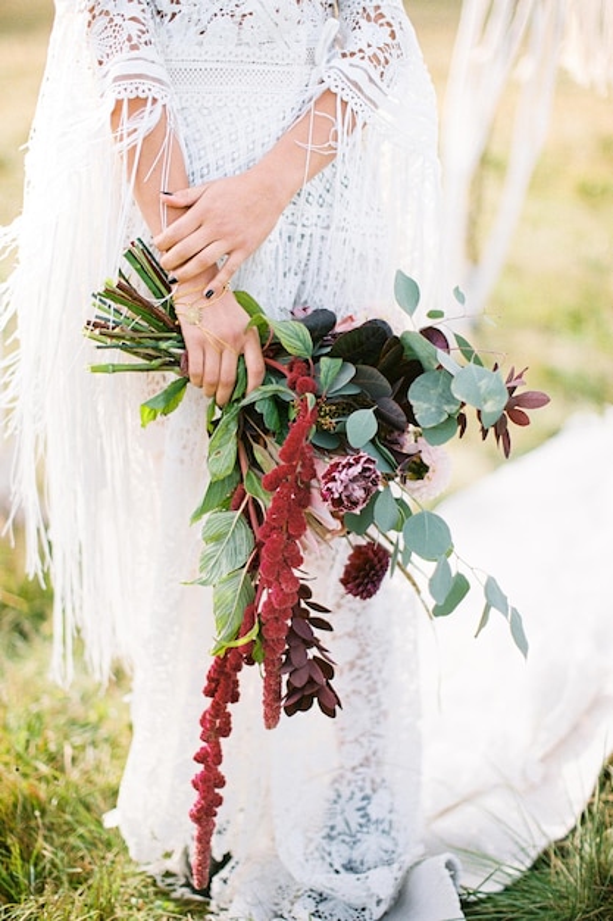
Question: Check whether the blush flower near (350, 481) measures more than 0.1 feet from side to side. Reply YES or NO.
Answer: YES

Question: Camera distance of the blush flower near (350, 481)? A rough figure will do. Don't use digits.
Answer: six feet

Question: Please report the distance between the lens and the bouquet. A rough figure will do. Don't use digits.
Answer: six feet

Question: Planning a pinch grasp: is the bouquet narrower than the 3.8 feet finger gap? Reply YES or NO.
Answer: YES

